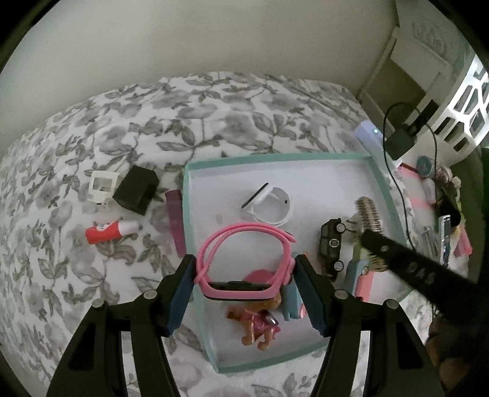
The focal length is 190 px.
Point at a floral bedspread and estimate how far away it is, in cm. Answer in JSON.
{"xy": [170, 123], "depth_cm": 26.1}
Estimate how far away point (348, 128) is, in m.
0.316
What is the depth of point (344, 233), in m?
0.226
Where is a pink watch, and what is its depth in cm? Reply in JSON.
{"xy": [231, 290], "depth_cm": 10.6}
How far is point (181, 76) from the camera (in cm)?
32.9
